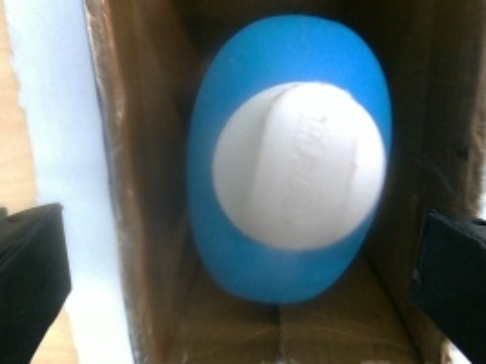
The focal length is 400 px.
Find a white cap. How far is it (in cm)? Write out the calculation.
Pixel: (301, 151)
Opposite edges: (213, 165), (384, 165)
Apparent size = 384 - 213 = 171 px
Physical size ≈ 3.2 cm
Distance = focal length * physical size / apparent size = 400 * 3.2 / 171 = 7.5 cm
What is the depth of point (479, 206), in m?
0.093
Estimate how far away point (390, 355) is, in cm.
12.3
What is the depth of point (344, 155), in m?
0.069
